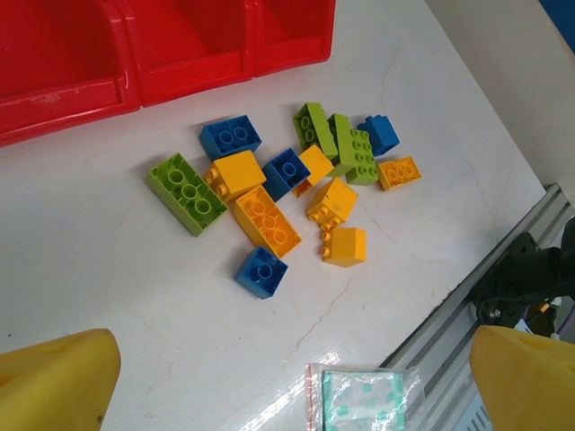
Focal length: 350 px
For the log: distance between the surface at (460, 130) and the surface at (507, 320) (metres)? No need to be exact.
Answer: 0.30 m.
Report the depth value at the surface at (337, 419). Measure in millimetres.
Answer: 300 mm.
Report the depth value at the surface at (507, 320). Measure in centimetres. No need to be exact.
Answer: 44 cm.
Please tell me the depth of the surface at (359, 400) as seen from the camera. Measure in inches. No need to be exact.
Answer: 12 in.
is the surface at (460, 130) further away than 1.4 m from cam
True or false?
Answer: False.
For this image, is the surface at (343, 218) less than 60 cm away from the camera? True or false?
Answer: True.
